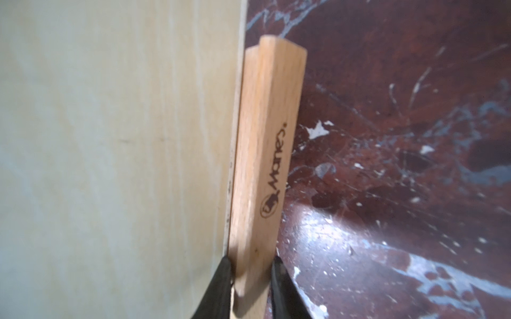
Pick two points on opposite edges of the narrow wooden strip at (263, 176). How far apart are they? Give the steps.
True size: about 2.2 cm
Edge pixels: (234, 173), (286, 180)
Size in pixels = sqrt((286 - 234)^2 + (180 - 173)^2) = 52 px
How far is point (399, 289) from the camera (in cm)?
10.6
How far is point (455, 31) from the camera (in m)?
0.077
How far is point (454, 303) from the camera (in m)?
0.095
